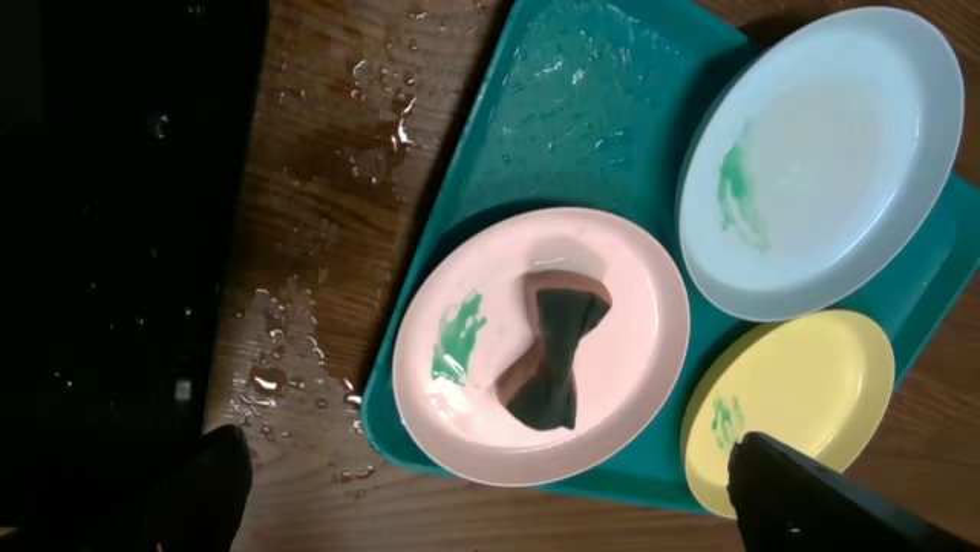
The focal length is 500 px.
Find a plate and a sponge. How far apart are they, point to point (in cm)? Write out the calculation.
Plate: at (464, 324), depth: about 29.4 cm
Sponge: at (567, 298), depth: about 27.3 cm
Gap in the image plane: about 6.0 cm
Depth gap = 29.4 - 27.3 = 2.1 cm
Straight-line distance = sqrt(gap in the image plane^2 + depth gap^2) = sqrt(6.0^2 + 2.1^2) = 6.4 cm
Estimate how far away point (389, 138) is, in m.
0.25
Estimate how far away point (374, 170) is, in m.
0.25
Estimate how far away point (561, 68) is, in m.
0.26
